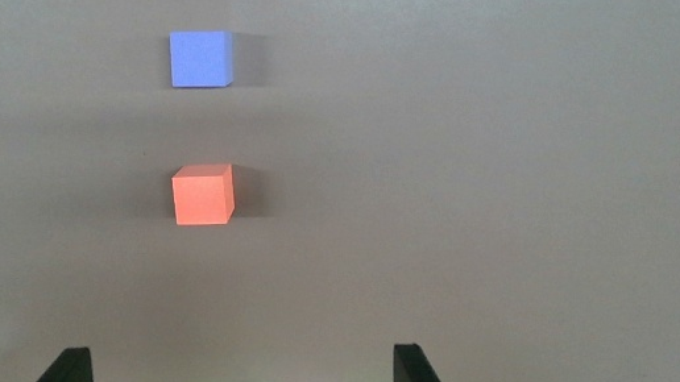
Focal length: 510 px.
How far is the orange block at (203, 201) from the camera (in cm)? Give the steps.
Actual span ≈ 7.4 cm
Edges: (202, 164), (205, 223)
Span in the image = √((205 − 202)² + (223 − 164)²) = 59 px
Distance = focal length × actual span ÷ span in the image = 510 × 7.4 ÷ 59 = 64.0 cm
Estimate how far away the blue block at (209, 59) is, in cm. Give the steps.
Actual span ≈ 6.6 cm
Edges: (171, 59), (231, 59)
Span in the image = 231 − 171 = 60 px
Distance = focal length × actual span ÷ span in the image = 510 × 6.6 ÷ 60 = 56.1 cm
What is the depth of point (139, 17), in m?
0.619
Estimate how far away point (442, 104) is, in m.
0.616
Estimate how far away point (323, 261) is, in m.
0.683
